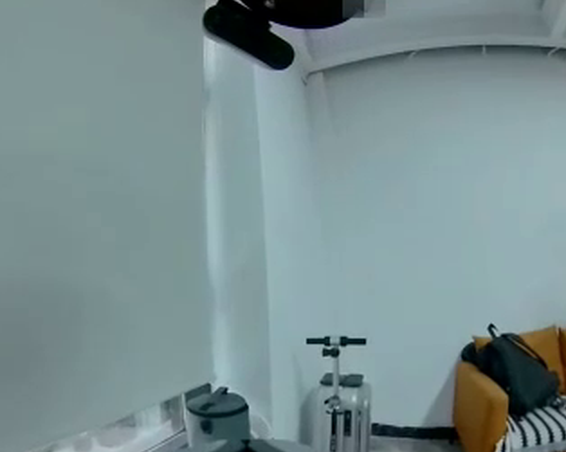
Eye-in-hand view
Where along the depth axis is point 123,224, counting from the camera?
about 58.4 cm
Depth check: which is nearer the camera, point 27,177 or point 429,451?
point 27,177
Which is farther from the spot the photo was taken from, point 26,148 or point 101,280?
point 101,280
